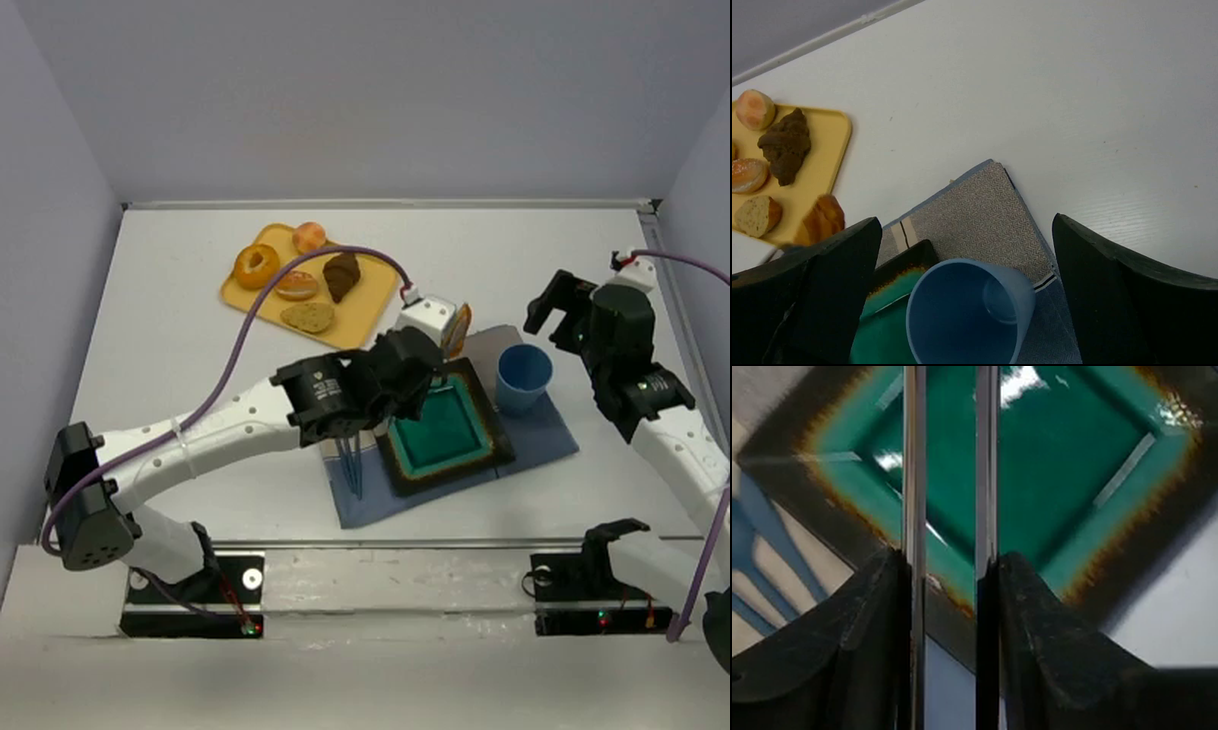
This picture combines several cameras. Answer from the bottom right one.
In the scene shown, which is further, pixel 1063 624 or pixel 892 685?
pixel 892 685

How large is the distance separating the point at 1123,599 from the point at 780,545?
19.0cm

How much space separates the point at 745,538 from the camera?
0.332m

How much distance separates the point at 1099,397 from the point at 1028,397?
3.9 centimetres

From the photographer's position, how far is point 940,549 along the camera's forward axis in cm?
33.4

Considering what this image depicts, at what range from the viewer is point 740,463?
32.3 cm

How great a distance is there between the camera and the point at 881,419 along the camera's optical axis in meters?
0.325

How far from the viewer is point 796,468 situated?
1.060ft

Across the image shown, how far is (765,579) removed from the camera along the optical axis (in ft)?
1.104

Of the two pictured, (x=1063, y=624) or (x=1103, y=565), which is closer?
(x=1063, y=624)

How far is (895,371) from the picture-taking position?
32.1cm

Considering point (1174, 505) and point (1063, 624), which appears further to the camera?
point (1174, 505)

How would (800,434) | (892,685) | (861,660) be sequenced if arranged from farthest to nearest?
1. (800,434)
2. (892,685)
3. (861,660)

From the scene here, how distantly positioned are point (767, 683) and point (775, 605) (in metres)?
0.280

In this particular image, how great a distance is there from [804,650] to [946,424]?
0.835 feet

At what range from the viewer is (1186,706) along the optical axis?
34 millimetres

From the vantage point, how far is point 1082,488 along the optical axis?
1.096ft

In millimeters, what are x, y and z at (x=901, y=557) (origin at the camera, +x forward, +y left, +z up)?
(137, 16, -2)

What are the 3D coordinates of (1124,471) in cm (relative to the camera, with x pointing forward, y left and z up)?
(33.4, -8.2, 4.2)

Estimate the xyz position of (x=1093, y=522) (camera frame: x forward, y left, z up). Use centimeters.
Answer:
(33.6, -6.5, 1.4)

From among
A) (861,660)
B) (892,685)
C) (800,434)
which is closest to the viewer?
(861,660)

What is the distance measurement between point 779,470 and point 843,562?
6.0 centimetres

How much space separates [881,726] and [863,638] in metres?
0.023
